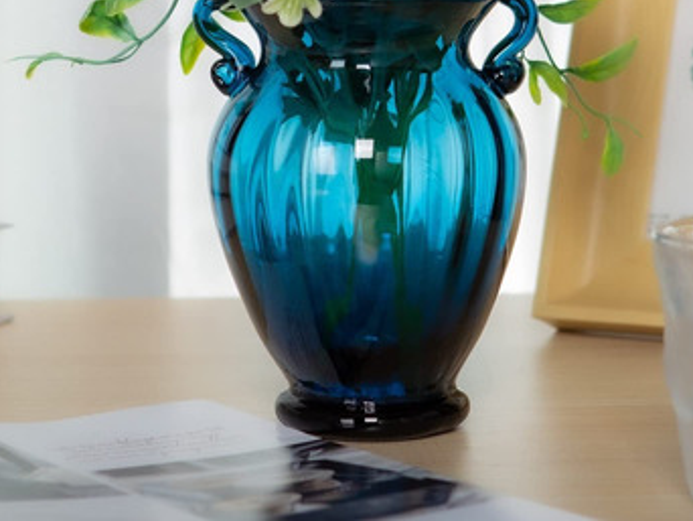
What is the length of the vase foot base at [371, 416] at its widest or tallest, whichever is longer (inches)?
Maybe 3.6 in.
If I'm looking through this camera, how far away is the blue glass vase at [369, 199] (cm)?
The depth is 106.1 cm.
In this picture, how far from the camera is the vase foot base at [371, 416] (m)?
Approximately 1.090 m.
